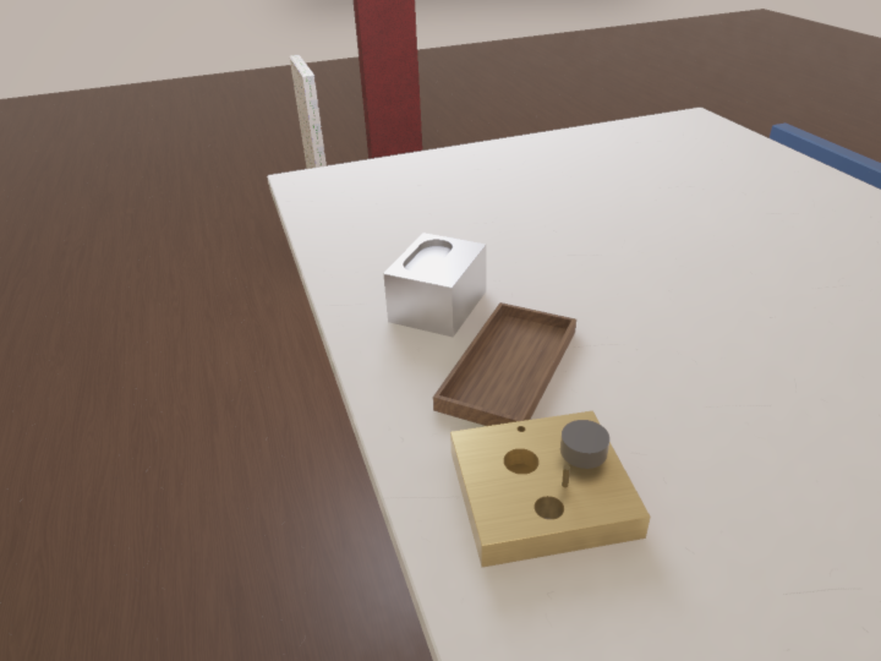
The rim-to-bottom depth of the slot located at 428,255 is 11 millimetres.
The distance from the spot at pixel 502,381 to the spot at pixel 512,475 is 162 millimetres.
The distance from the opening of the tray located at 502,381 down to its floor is 15 millimetres.
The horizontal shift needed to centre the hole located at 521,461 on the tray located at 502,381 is 171 millimetres.
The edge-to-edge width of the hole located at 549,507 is 26 millimetres.
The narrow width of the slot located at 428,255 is 45 millimetres.
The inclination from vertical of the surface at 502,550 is 0 degrees.
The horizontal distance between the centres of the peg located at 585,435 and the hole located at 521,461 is 60 millimetres.
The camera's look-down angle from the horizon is 35 degrees.
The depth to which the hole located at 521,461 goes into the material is 21 millimetres.
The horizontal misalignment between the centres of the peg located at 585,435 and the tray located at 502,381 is 169 millimetres.
